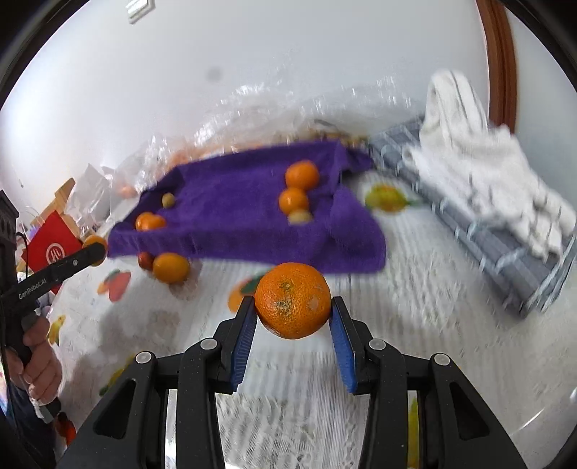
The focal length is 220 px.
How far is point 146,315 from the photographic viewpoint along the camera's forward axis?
19.0 cm

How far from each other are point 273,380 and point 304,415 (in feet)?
0.109

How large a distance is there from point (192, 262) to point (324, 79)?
0.389m

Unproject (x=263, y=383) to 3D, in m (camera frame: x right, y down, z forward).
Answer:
(-0.021, 0.095, 0.131)

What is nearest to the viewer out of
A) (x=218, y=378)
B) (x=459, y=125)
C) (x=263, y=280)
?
(x=218, y=378)

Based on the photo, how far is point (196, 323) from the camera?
0.177m

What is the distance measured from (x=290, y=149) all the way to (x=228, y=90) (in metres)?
0.236

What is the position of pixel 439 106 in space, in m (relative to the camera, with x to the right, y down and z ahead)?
(0.187, -0.178, 0.195)

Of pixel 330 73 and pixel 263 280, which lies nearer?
pixel 263 280

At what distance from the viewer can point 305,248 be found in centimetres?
18.3

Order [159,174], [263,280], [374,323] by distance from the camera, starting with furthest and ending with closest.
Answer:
[159,174] > [374,323] > [263,280]

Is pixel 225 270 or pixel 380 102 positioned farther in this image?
pixel 380 102

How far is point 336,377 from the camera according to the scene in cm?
12.6

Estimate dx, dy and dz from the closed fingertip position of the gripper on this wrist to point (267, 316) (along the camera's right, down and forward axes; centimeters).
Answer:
(-1.3, -0.2, -2.5)

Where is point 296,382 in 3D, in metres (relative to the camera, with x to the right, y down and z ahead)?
(0.002, 0.092, 0.128)

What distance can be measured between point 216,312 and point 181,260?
0.235 feet

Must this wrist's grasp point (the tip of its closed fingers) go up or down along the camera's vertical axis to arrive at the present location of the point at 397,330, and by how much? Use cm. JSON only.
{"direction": "down", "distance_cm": 2.4}

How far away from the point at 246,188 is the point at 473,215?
29.7 cm

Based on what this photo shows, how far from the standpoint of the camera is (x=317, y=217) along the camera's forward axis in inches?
9.15

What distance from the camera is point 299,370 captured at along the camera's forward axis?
13.5 cm

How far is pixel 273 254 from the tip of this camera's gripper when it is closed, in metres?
0.078

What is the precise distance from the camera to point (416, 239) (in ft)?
0.637

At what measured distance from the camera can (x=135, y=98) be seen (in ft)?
1.267

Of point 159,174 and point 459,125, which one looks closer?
point 459,125

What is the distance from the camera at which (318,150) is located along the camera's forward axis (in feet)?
1.056

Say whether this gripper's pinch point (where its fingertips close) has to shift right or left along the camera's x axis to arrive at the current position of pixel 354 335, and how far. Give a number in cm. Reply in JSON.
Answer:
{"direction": "right", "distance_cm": 2.4}

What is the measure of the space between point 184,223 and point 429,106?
42.0 cm
